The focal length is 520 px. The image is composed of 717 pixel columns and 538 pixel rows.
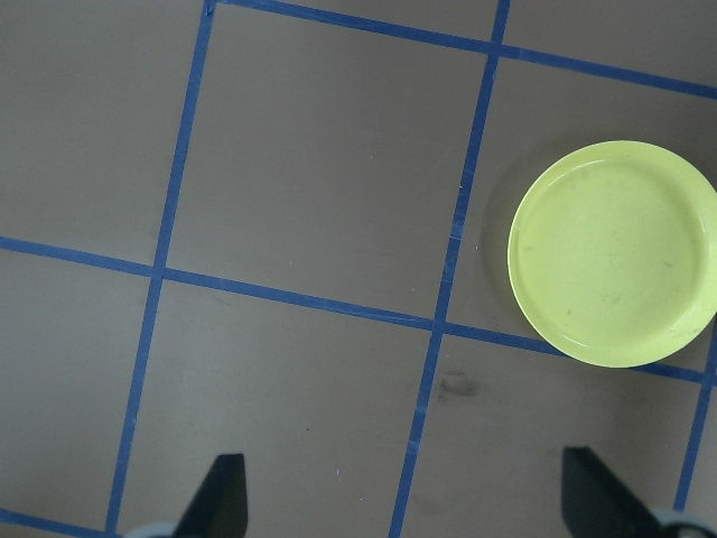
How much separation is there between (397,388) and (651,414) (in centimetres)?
22.1

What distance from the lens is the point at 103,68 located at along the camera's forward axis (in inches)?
17.13

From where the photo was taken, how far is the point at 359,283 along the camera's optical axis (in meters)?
0.44

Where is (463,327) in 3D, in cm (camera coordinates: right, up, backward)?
(8.6, -5.1, -44.3)

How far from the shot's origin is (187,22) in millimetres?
434

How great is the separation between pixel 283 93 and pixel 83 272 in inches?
9.02

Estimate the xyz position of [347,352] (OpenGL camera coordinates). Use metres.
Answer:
(-0.013, -0.072, -0.444)

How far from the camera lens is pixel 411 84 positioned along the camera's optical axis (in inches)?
17.13

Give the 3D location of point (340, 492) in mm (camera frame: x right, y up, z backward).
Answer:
(-20, -195, -450)

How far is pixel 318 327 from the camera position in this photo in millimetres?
443

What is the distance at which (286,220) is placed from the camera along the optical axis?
440 mm

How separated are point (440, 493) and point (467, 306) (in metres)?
0.17

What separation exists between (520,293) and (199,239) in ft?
0.90

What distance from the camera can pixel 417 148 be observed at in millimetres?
437

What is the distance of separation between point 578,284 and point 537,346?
0.06 metres

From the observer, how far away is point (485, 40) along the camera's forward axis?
1.423 feet

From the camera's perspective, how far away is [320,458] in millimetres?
448

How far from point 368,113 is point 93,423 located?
1.165 feet
